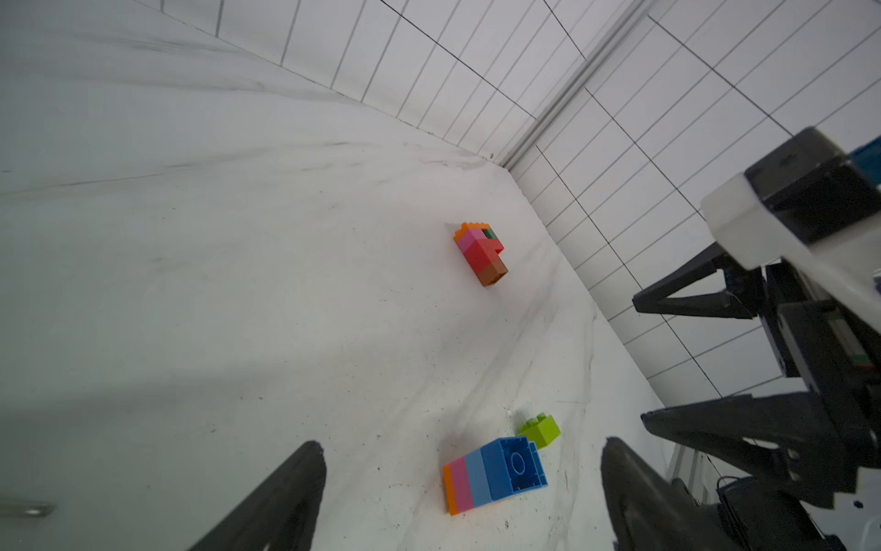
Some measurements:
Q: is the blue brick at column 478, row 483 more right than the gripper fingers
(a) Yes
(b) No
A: a
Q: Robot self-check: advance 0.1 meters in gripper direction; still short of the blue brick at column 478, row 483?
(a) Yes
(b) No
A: b
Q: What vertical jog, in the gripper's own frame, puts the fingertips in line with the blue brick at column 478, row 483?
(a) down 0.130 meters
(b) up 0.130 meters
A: a
